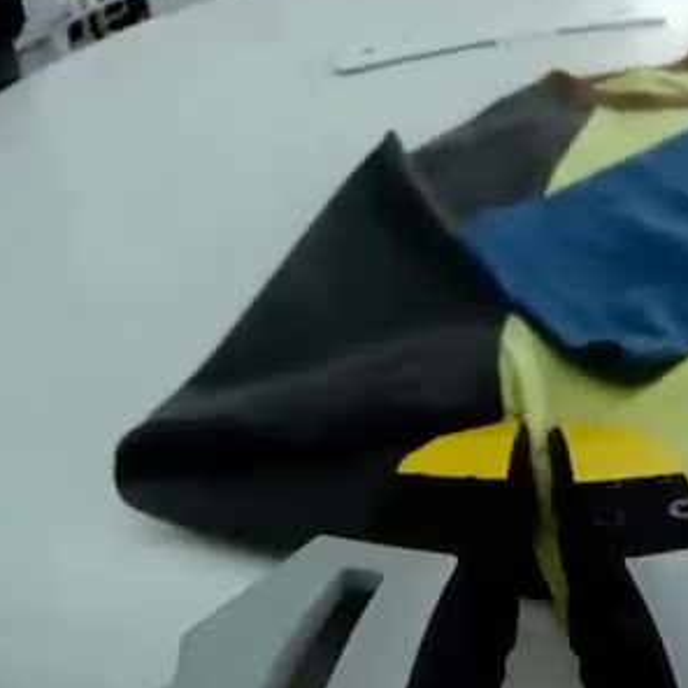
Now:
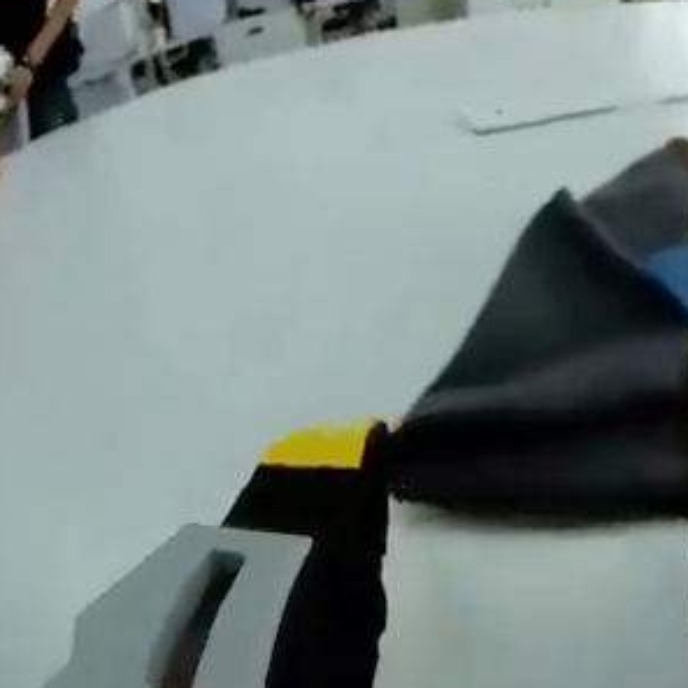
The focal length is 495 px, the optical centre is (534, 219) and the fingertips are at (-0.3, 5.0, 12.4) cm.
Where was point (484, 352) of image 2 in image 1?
[251, 342]
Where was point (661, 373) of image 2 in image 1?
[446, 382]
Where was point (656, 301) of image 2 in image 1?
[470, 278]
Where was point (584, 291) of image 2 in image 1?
[388, 264]
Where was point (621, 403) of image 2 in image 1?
[385, 420]
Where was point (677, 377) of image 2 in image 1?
[465, 390]
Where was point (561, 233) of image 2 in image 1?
[380, 189]
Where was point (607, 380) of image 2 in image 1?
[379, 387]
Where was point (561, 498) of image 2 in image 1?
[302, 532]
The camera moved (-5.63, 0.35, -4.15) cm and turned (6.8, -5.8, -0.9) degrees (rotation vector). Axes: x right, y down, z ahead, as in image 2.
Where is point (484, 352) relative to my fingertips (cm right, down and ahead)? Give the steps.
Match in image 1: (251, 342)
Lens distortion: too large to triangulate
Estimated depth ≈ 17.6 cm
Right of the camera = (x - centre x) · depth / focal length = (484 - 534) · 17.6 / 495 = -1.8 cm
Down from the camera = (y - centre y) · depth / focal length = (352 - 219) · 17.6 / 495 = 4.7 cm
From the fingertips = (right, down, depth) - fingertips = (-1.8, 4.7, 17.6) - (-0.3, 5.0, 12.4) = (-1.5, -0.3, 5.2) cm
Between the fingers? no
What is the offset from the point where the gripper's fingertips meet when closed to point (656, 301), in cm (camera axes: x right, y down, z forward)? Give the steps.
Match in image 1: (470, 278)
Lens distortion: small
With the camera's turn undone = (470, 278) rotated by (-6.8, 5.8, 0.9) degrees = (518, 337)
Parallax in x = 518 - 656 = -138 px
Pixels from centre = 518 - 534 = -16 px
Depth = (focal length · move right - pixels from centre · move ahead) / parallax = (495 · (-5.63) - (-16) · (-4.15)) / (-138) = (-2786.85 - 66.4) / (-138) = -2853.25 / (-138) = 20.7 cm
Right of the camera ≈ 5.3 cm
Down from the camera ≈ 3.5 cm
From the fingertips = (right, down, depth) - fingertips = (5.3, 3.5, 20.7) - (-0.3, 5.0, 12.4) = (5.6, -1.5, 8.3) cm
Between the fingers? no
